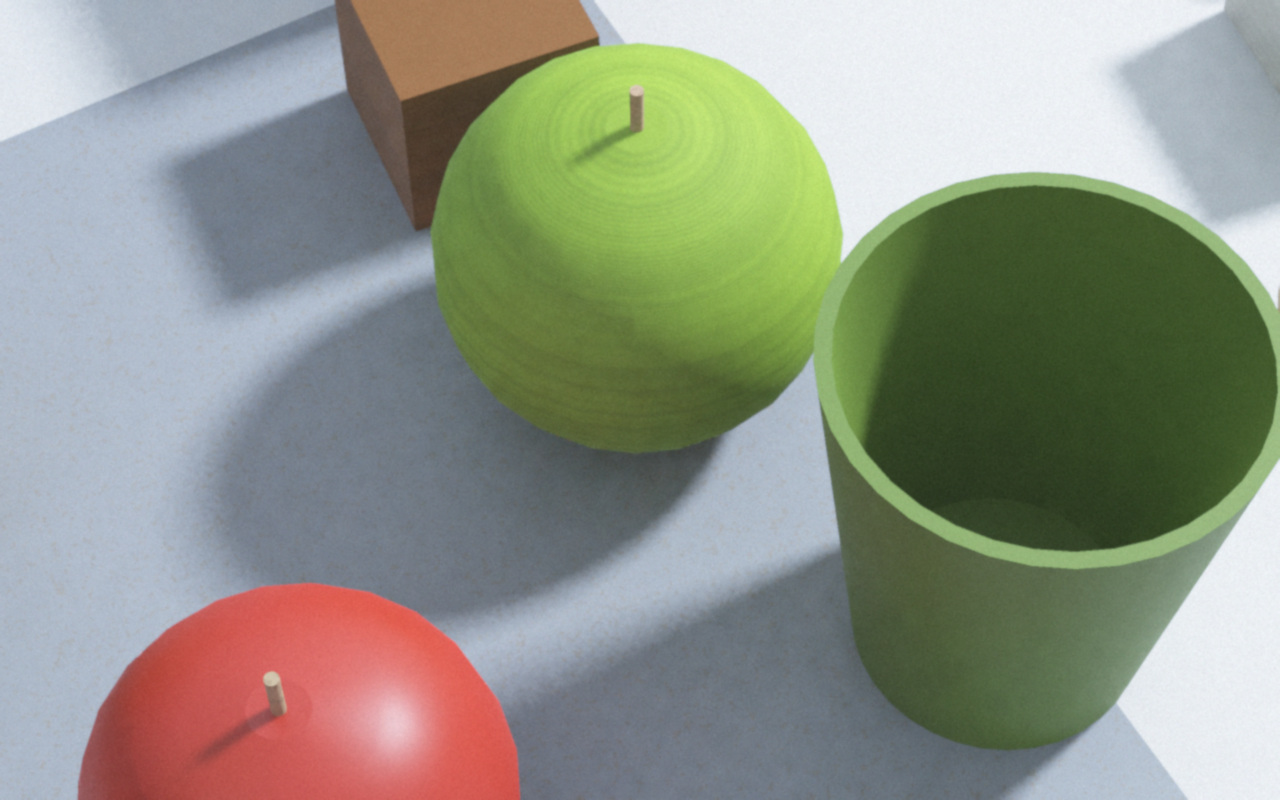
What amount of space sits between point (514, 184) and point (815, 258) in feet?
0.19

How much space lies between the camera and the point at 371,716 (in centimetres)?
42.8

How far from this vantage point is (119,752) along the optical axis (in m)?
0.43

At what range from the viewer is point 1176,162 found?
57.5 centimetres

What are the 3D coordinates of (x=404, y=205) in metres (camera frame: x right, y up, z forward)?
(-0.049, 0.041, 0.566)

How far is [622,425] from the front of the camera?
49.7 centimetres

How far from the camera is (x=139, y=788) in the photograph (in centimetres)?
42.7

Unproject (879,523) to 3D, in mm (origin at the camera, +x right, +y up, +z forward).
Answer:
(39, -20, 437)

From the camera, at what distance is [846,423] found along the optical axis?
43.5 centimetres

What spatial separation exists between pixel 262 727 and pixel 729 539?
0.415 ft

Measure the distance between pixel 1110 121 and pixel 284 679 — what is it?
0.24 meters

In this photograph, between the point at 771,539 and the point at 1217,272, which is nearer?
the point at 1217,272

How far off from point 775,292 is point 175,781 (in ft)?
0.46

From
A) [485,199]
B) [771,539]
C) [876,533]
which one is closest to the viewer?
[876,533]

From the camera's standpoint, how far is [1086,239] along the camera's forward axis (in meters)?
0.47

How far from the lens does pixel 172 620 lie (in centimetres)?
51.3

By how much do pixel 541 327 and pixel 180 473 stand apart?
0.09m

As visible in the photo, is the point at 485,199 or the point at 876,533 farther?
the point at 485,199

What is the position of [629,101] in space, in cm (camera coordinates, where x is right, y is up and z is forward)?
(-0.2, 5.4, 49.0)

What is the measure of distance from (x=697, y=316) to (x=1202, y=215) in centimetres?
13.8

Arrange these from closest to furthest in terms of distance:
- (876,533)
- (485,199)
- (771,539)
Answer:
(876,533)
(485,199)
(771,539)

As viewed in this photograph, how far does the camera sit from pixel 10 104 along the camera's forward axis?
584mm

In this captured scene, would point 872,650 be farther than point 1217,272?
Yes
